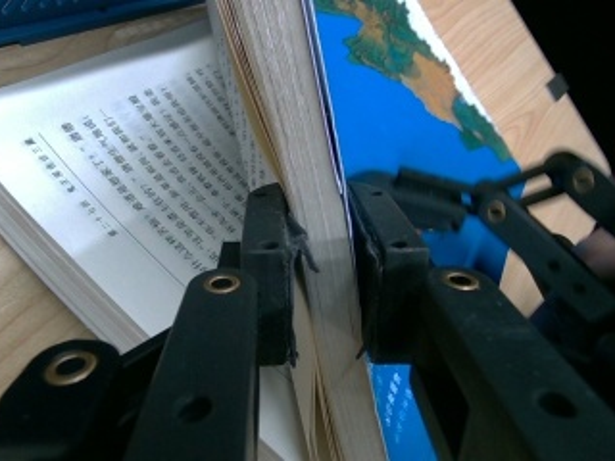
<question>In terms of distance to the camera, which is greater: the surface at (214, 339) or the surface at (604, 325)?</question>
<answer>surface at (604, 325)</answer>
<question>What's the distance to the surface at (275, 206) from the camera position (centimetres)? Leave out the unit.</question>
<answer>10.2</answer>
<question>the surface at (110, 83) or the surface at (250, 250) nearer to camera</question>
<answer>surface at (250, 250)</answer>
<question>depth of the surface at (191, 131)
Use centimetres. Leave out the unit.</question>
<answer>18.1</answer>
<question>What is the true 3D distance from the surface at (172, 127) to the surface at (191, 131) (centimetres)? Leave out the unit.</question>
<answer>0.9</answer>
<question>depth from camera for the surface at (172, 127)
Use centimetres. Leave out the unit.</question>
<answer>17.6</answer>
